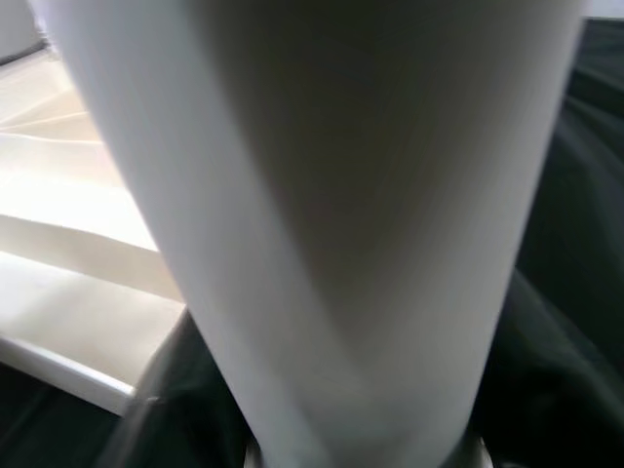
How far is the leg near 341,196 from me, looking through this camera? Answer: 5.0 centimeters
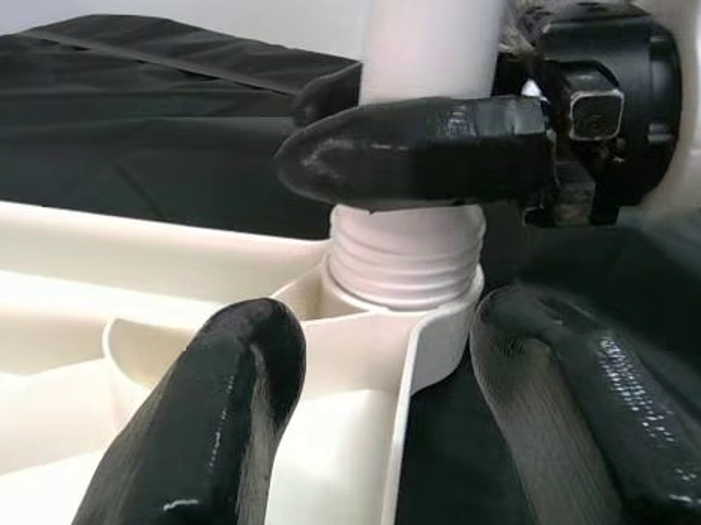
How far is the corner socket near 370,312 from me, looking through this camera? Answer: 18.3 centimeters
